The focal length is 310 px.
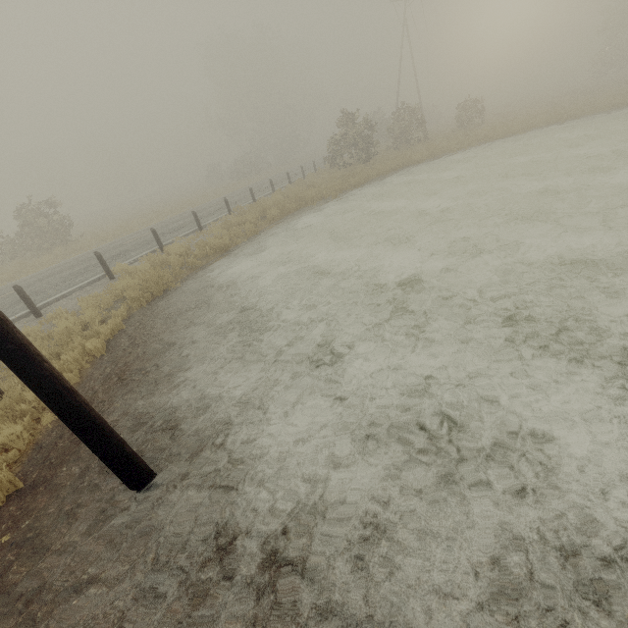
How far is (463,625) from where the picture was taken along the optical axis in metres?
2.12

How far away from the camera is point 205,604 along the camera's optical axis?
2.52m

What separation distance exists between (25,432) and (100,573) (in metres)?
2.76

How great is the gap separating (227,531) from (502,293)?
5.39 metres

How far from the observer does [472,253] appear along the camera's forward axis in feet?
23.4

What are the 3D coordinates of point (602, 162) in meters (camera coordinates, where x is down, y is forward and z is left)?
(-5.33, 11.04, -10.16)

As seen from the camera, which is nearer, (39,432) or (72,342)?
(39,432)

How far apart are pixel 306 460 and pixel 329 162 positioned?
2372 centimetres

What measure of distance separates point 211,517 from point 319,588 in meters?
1.26

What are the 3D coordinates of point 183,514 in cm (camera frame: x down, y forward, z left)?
(206, 322, 134)

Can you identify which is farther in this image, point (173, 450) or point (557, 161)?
point (557, 161)

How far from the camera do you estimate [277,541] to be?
9.26ft

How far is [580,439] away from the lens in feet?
9.98

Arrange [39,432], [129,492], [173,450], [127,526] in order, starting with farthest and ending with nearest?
1. [39,432]
2. [173,450]
3. [129,492]
4. [127,526]

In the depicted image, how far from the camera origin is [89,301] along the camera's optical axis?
8883 millimetres

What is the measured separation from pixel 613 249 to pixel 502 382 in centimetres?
445

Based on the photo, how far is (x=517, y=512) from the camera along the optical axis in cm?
262

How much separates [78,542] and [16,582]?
0.53 m

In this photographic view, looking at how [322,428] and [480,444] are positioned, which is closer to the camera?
[480,444]

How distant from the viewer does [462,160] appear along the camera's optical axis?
1758cm

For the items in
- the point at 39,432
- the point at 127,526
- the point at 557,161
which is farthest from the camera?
the point at 557,161

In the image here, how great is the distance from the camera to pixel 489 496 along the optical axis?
278 centimetres
